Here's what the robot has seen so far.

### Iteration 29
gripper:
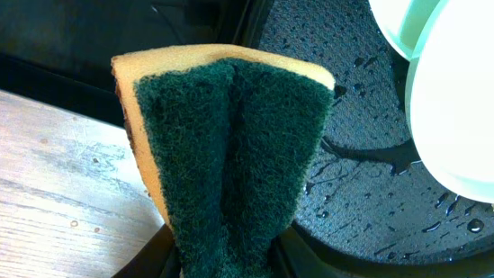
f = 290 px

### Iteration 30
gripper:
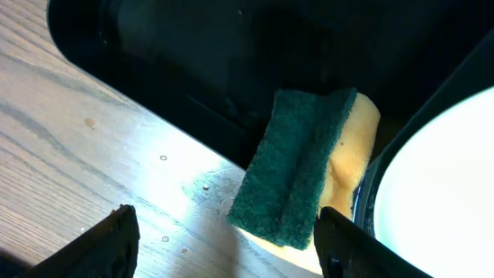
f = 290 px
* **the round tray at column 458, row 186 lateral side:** right
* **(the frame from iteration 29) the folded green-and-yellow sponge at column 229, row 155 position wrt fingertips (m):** right 0.002, up 0.035, back 0.013
